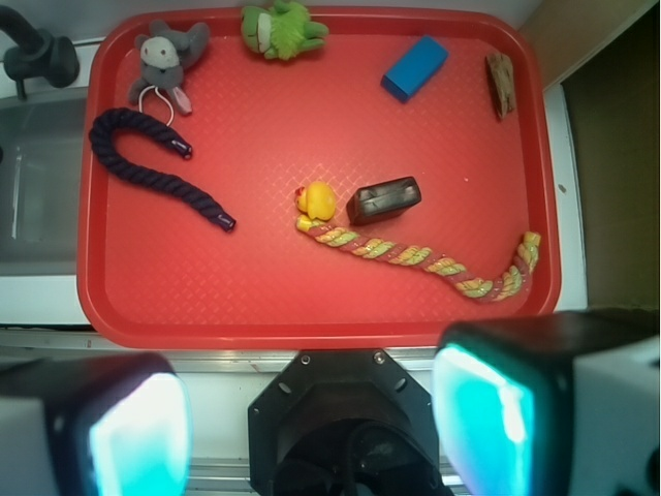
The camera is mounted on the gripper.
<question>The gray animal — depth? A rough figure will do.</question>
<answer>I'd say 28 cm.</answer>
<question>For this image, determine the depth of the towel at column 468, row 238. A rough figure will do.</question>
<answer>I can't find the towel in this picture.</answer>
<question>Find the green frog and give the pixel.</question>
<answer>column 280, row 27</answer>
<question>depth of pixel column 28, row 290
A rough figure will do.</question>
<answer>Pixel column 28, row 290 sits about 30 cm away.</answer>
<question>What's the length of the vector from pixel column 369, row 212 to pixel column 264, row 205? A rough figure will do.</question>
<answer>Best guess: 9 cm.</answer>
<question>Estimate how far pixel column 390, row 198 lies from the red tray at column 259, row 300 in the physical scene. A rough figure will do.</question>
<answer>Just about 14 cm.</answer>
